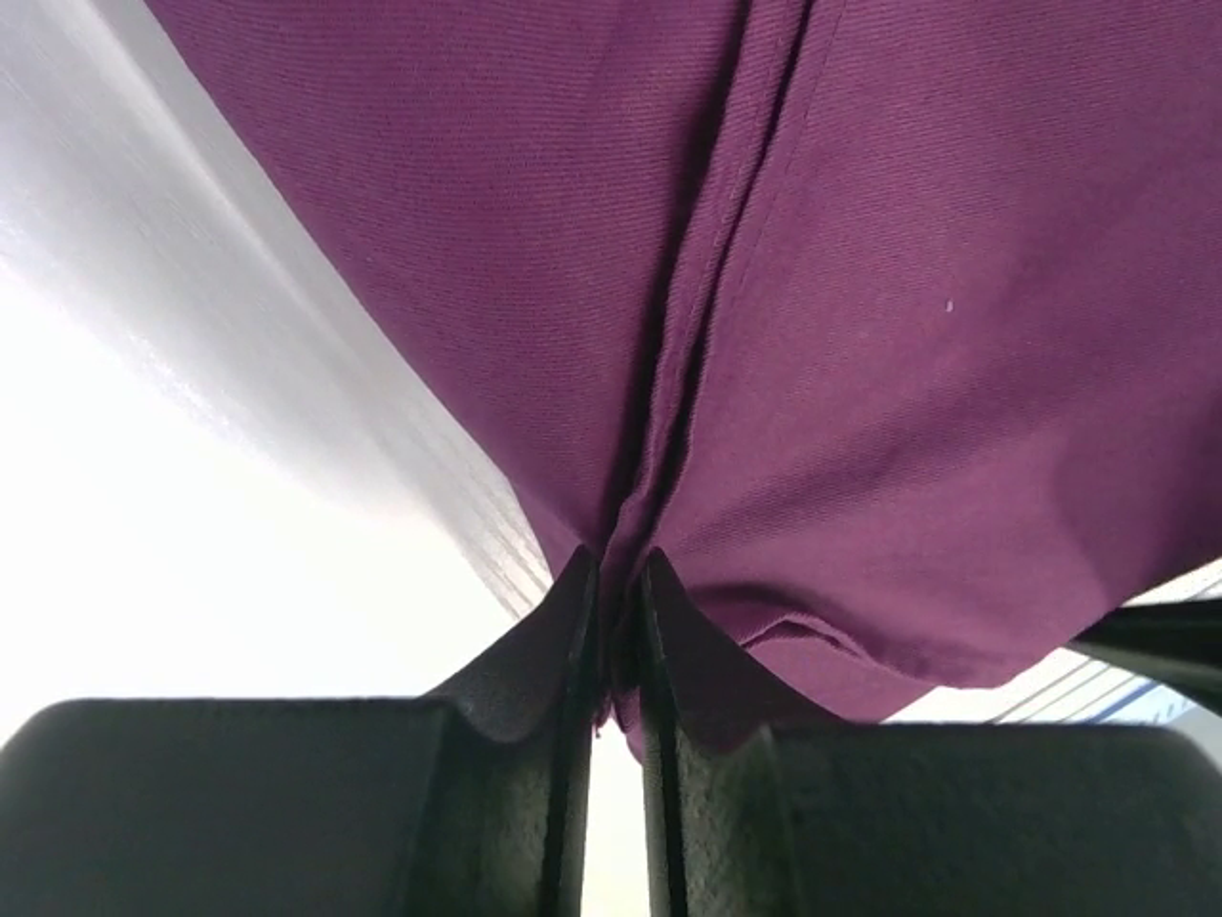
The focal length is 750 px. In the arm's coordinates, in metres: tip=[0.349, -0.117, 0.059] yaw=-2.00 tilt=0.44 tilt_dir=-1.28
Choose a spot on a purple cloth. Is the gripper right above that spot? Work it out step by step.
Purple cloth: at (825, 300)
Spot straight below the gripper: (618, 566)
Error right in the picture ~ 0.041 m
Error up in the picture ~ 0.050 m
Picture right, in the arm's axes = (cos(yaw), sin(yaw)) = (cos(-2.00), sin(-2.00)) = (-0.416, -0.909)
Picture up, in the arm's axes = (-sin(yaw), cos(yaw)) = (0.909, -0.416)
Move = error right * picture right + error up * picture up = 0.041 * (-0.416, -0.909) + 0.050 * (0.909, -0.416) = (0.028, -0.058) m
New position = tip + move = (0.349, -0.117) + (0.028, -0.058) = (0.377, -0.175) m
Distance to move = sqrt(0.028**2 + (-0.058)**2) = 0.064 m
Lined up (within 0.02 m)? 0.064 >= 0.02, so no
